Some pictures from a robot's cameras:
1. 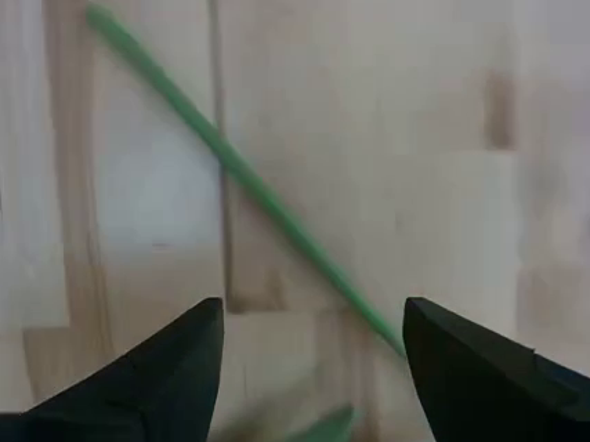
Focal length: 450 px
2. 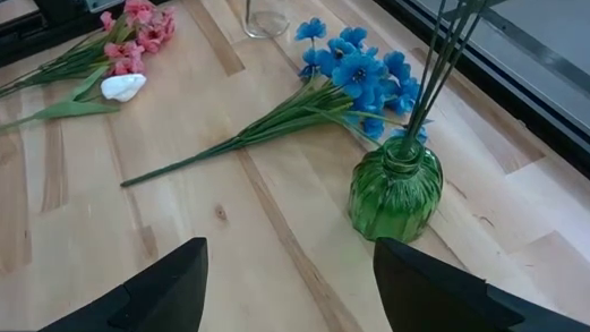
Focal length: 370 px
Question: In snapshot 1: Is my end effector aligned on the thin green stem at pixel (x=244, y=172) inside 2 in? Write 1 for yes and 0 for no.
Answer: 1

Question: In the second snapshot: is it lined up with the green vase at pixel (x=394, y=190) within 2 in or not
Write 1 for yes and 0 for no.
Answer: 0

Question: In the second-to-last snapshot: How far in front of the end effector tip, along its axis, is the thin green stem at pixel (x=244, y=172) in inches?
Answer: 1.2 in

